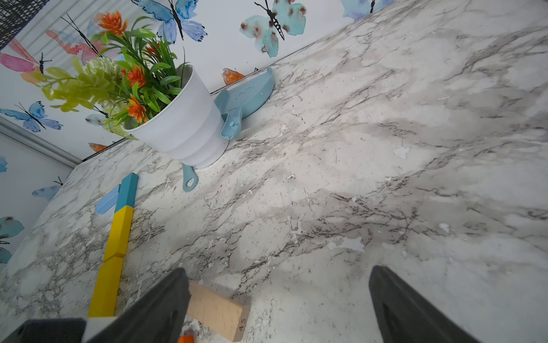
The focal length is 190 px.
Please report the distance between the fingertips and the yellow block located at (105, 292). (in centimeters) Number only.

30

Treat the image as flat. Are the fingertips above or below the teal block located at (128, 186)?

below

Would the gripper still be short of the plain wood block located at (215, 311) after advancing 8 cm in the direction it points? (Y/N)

N

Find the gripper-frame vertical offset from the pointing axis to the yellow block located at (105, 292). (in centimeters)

down 17

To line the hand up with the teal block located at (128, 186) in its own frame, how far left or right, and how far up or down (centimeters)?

left 30 / down 11

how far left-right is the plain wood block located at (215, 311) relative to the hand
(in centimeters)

left 6

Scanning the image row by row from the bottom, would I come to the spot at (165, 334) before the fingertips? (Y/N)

Y

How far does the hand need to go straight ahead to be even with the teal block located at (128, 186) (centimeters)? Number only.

27

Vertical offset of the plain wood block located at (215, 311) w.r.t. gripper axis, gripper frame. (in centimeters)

down 11

